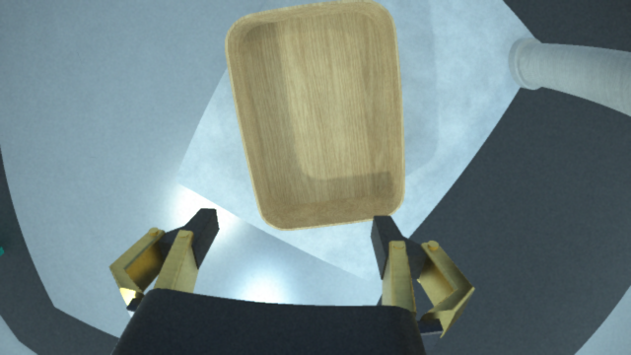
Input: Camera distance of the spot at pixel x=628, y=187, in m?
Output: 1.246
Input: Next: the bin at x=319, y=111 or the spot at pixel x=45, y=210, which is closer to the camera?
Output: bin at x=319, y=111
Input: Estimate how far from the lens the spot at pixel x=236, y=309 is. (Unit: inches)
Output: 2.4
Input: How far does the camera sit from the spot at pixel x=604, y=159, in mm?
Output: 1154
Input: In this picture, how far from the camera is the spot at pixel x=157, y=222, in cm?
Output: 47.6
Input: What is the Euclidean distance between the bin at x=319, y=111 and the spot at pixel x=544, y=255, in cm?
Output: 196.3
